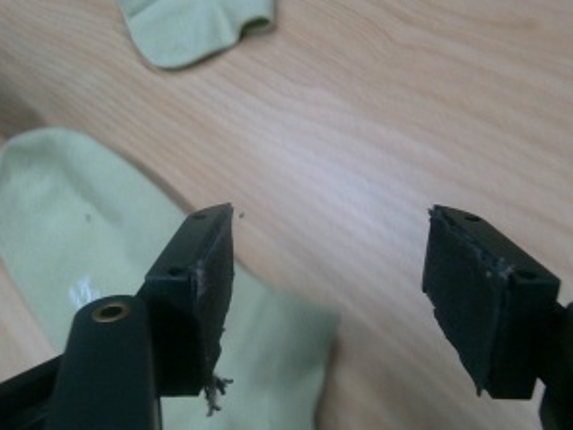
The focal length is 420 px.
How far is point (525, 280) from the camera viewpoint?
68mm

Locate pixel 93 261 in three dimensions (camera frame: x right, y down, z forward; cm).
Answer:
(-8.3, 2.0, 18.0)

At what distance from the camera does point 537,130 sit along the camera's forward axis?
18.2 centimetres

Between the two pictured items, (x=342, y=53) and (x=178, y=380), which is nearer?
(x=178, y=380)

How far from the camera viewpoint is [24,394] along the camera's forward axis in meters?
0.064

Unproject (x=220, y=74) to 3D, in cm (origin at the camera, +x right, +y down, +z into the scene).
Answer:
(-3.6, -7.7, 22.9)

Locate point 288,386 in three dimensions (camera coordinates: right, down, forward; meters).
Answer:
(0.001, 0.060, 0.146)

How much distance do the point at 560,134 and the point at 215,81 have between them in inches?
6.60

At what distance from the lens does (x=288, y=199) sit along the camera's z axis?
0.607ft

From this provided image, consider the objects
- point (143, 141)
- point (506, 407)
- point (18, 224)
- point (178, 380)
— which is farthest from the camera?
point (143, 141)

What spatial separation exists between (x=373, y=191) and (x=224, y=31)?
13.3 cm

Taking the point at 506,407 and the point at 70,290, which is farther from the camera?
the point at 70,290

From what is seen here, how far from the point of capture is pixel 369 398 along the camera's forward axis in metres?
0.143

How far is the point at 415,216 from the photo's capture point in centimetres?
17.2

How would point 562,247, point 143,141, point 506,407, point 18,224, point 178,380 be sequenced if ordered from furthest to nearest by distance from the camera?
point 143,141 → point 18,224 → point 562,247 → point 506,407 → point 178,380

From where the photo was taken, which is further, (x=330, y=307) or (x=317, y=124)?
(x=317, y=124)

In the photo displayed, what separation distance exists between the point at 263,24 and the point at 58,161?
132mm

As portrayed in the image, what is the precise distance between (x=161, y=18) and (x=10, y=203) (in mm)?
138

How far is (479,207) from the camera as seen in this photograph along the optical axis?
0.556 feet

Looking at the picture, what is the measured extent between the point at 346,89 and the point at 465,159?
68 millimetres

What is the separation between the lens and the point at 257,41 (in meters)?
0.237

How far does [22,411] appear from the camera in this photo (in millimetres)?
63

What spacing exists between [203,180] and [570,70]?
17.9cm
